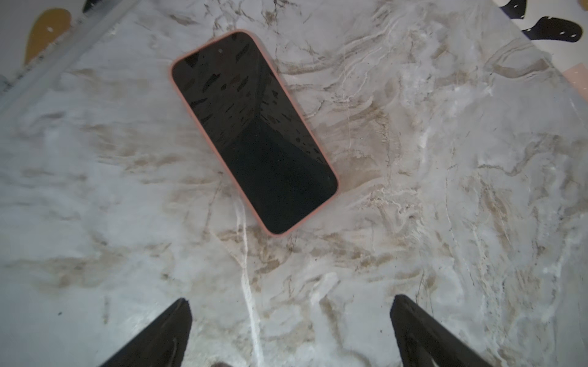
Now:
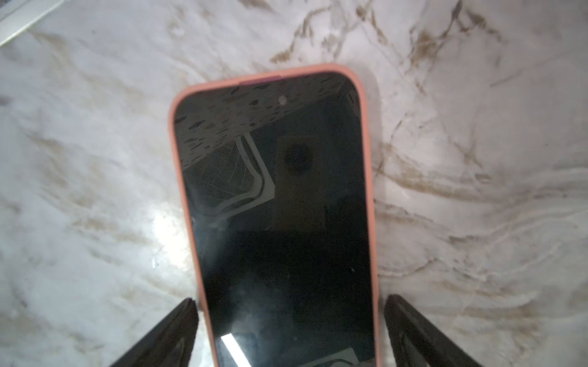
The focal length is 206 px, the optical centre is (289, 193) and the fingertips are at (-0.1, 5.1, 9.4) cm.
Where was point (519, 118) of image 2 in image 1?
[320, 31]
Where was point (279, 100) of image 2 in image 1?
[219, 51]
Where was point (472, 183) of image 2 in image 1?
[319, 62]
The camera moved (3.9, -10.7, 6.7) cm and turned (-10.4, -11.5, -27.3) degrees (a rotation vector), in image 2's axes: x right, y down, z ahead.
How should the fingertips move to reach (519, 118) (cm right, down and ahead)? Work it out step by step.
Match in image 1: (320, 31)
Lens distortion: small, but non-square pixels can throw off triangulation
Estimated depth ≈ 8.4 cm
Right of the camera ≈ 9.3 cm
Down from the camera ≈ -2.9 cm
Offset = (right, down, depth) − fingertips = (9.3, -2.9, 8.4) − (-0.1, 5.1, 9.4) = (9.4, -8.0, -1.0) cm
Between the fingers? no
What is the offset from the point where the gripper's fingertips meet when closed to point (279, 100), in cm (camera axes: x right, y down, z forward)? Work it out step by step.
Match in image 1: (219, 51)
Lens distortion: small, but non-square pixels can throw off triangulation
Estimated depth ≈ 7.5 cm
Right of the camera ≈ -0.4 cm
Down from the camera ≈ -3.2 cm
Offset = (right, down, depth) − fingertips = (-0.4, -3.2, 7.5) − (-0.1, 5.1, 9.4) = (-0.3, -8.3, -1.9) cm
Between the fingers? no
